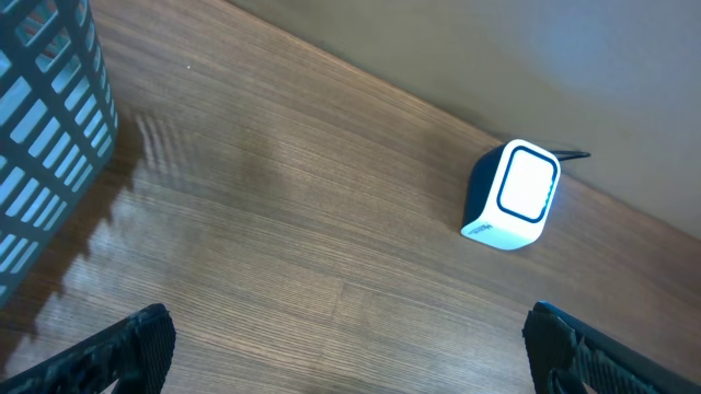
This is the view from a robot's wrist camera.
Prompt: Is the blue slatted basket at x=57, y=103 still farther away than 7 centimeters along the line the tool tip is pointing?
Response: Yes.

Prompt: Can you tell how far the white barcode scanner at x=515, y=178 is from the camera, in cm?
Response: Its depth is about 42.7 centimeters.

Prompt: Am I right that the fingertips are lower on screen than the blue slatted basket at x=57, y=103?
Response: Yes.

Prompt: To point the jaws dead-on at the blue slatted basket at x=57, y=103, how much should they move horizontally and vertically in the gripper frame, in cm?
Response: Jog 18.4 centimeters to the left and 2.8 centimeters up.

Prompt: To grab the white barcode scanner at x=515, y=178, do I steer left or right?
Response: From what I can see, right.

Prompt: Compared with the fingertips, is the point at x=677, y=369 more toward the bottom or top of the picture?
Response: The point at x=677, y=369 is nearer the bottom of the picture than the fingertips.

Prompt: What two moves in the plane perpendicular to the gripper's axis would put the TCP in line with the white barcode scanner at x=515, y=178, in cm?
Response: The alignment correction needed for the white barcode scanner at x=515, y=178 in the gripper's frame is 19.8 centimeters to the right and 9.5 centimeters down.

